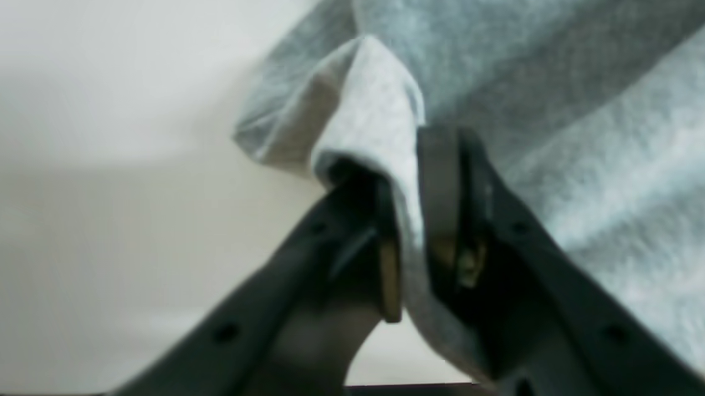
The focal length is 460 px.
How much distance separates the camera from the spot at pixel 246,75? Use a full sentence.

The camera sees the spot at pixel 246,75 at a depth of 16.4 centimetres.

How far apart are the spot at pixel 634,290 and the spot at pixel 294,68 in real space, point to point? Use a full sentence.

The spot at pixel 634,290 and the spot at pixel 294,68 are 13.0 centimetres apart.

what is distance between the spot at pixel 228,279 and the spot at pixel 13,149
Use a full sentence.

The distance of the spot at pixel 228,279 from the spot at pixel 13,149 is about 11.3 centimetres.

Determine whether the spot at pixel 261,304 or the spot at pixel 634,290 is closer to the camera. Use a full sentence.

The nearer to the camera, of the spot at pixel 261,304 and the spot at pixel 634,290, is the spot at pixel 261,304.

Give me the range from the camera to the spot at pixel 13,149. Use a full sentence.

Along the camera's viewing axis, the spot at pixel 13,149 is 22.8 centimetres out.

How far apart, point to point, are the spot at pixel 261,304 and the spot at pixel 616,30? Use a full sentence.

Measured in 3D, the distance from the spot at pixel 261,304 to the spot at pixel 616,30 is 12.2 centimetres.

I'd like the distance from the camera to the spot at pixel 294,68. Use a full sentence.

The spot at pixel 294,68 appears at a camera distance of 15.5 centimetres.

